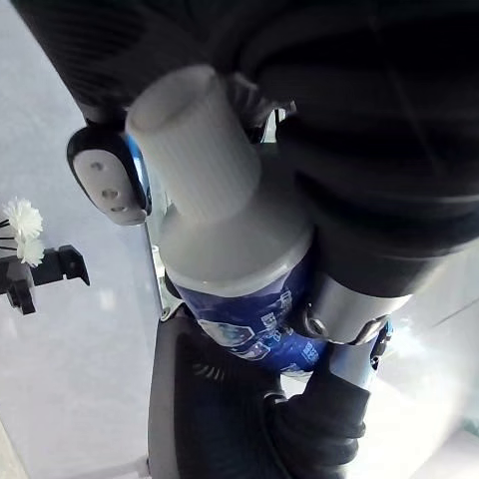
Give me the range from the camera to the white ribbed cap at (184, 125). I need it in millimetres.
66 mm.
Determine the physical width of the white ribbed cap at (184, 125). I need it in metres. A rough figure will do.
0.02 m.
